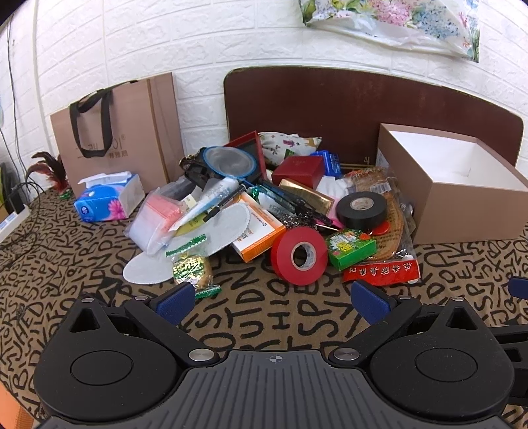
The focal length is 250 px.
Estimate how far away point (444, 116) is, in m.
0.441
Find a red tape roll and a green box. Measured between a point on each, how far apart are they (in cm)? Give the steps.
Red tape roll: at (307, 237), depth ≈ 30.2 cm
Green box: at (347, 249), depth ≈ 30.0 cm
Gap in the image plane ≈ 5.4 cm
Depth gap = 30.2 − 30.0 = 0.2 cm
Straight-line distance = √(gap in the image plane² + depth gap²) = √(5.4² + 0.2²) = 5.4 cm
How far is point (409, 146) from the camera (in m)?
0.491
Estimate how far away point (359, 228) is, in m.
0.331
